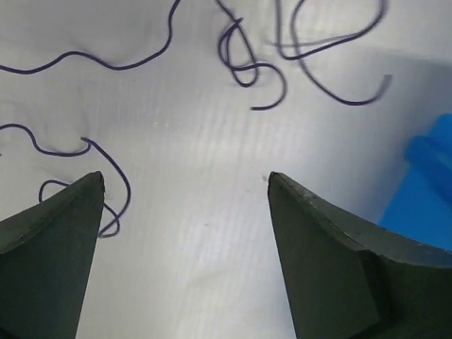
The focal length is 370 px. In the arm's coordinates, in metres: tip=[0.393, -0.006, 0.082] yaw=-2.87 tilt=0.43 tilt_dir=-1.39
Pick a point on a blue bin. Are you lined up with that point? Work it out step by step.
Blue bin: at (438, 208)
Spot straight below the gripper: (181, 114)
Error right in the picture: about 0.139 m
Error up in the picture: about -0.043 m
Picture right, in the arm's axes = (cos(yaw), sin(yaw)) = (cos(-2.87), sin(-2.87)) = (-0.963, -0.268)
Picture up, in the arm's axes = (-sin(yaw), cos(yaw)) = (0.268, -0.963)
Move = error right * picture right + error up * picture up = 0.139 * (-0.963, -0.268) + (-0.043) * (0.268, -0.963) = (-0.145, 0.004) m
Goal = tip + move = (0.393, -0.006) + (-0.145, 0.004) = (0.248, -0.002) m
Length of the move = sqrt((-0.145)^2 + 0.004^2) = 0.145 m
Lined up (within 0.02 m)? 0.145 >= 0.02, so no
